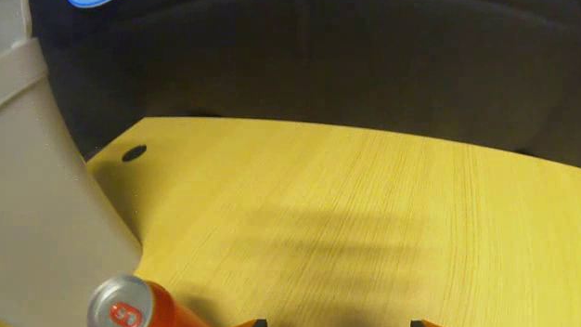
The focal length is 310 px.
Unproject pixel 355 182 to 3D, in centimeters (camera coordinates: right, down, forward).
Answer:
(7.3, 2.3, 32.5)

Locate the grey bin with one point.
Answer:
(10, 231)

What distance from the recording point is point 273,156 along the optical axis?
1.267ft

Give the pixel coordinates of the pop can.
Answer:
(139, 321)

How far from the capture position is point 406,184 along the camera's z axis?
31.0 centimetres

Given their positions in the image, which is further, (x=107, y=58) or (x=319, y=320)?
(x=107, y=58)

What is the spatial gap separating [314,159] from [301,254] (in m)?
0.152

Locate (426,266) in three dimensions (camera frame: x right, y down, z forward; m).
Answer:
(0.117, 0.098, 0.221)

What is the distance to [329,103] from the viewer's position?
1.311 ft

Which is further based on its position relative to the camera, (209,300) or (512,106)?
(512,106)

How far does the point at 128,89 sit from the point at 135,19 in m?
0.183

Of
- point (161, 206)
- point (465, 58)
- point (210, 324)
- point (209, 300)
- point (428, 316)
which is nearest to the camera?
point (428, 316)

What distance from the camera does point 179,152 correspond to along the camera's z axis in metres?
0.438

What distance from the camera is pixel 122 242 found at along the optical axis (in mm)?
252

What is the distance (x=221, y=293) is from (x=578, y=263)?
1.170 ft

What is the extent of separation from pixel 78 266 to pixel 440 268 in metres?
0.325

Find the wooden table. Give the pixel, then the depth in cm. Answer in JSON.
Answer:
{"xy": [436, 222], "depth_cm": 25.9}

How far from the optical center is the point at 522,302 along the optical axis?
16.7 centimetres

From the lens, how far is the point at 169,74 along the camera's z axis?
45.8 centimetres

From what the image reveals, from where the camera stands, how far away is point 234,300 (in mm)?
221
